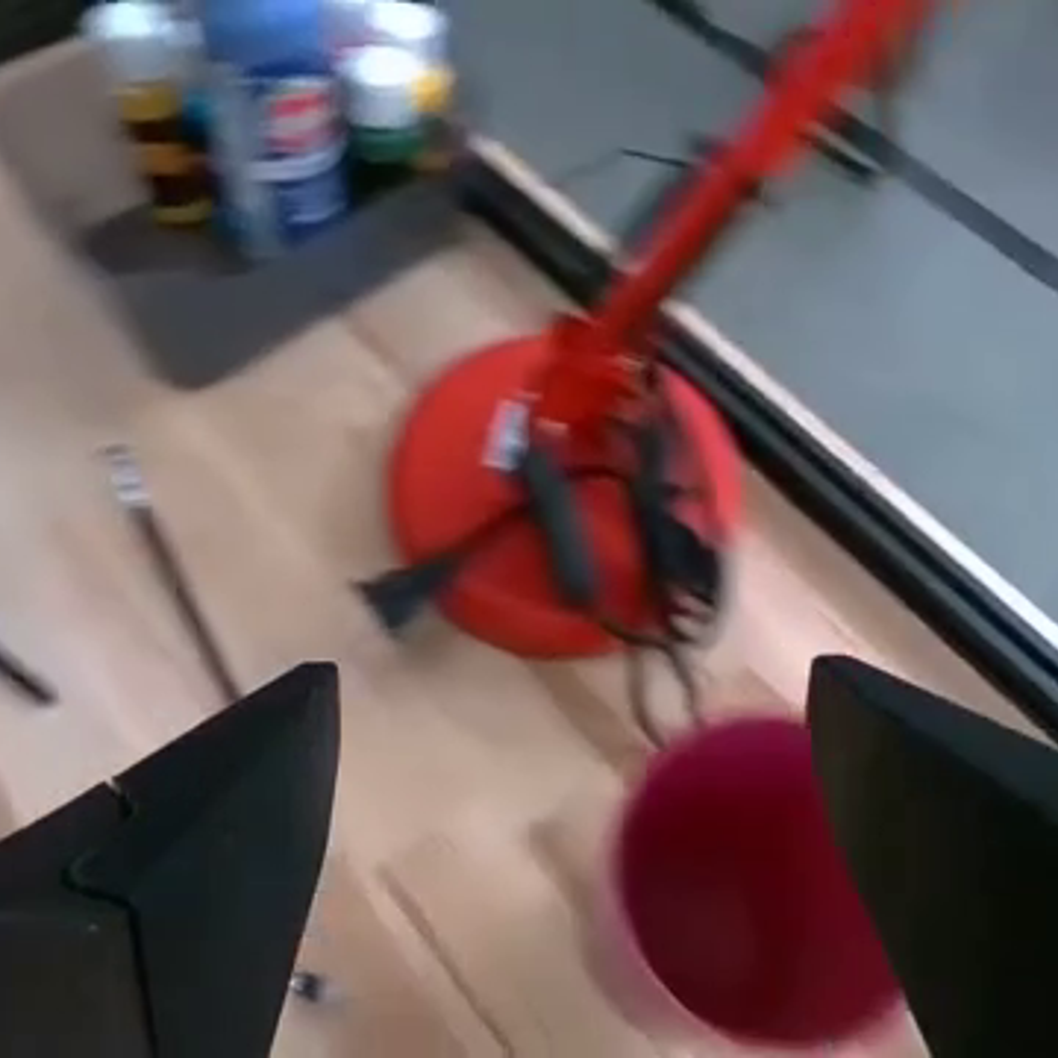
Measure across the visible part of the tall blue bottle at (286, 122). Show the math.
Actual size ≈ 5.1 cm
Endpoints: (213, 130), (338, 118)
Size in pixels = √((338 − 213)² + (130 − 118)²) = 126 px
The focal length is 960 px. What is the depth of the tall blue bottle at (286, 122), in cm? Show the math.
Depth = focal length × actual size ÷ size in pixels = 960 × 5.1 ÷ 126 = 38.9 cm
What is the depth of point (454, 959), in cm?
31.9
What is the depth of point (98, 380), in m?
0.432
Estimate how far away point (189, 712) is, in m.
0.357
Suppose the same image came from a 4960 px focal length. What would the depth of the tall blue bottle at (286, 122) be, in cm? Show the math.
Depth = focal length × actual size ÷ size in pixels = 4960 × 5.1 ÷ 126 = 200.8 cm
